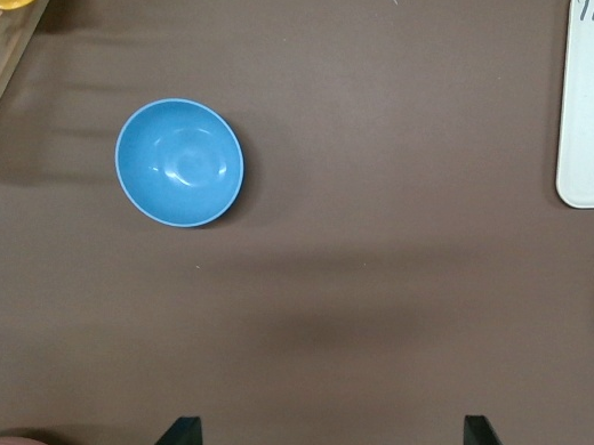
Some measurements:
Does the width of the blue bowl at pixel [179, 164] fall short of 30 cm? Yes.
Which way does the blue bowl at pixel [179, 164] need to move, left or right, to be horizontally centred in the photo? Right.
